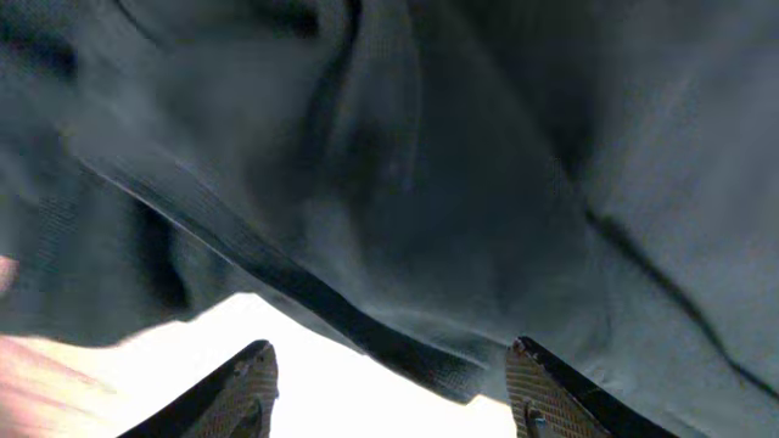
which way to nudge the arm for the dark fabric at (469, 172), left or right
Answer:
right
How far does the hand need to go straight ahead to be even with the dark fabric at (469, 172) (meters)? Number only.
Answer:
0.057
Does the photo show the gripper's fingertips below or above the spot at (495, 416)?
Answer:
above
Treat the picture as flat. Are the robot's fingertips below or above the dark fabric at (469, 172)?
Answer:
below
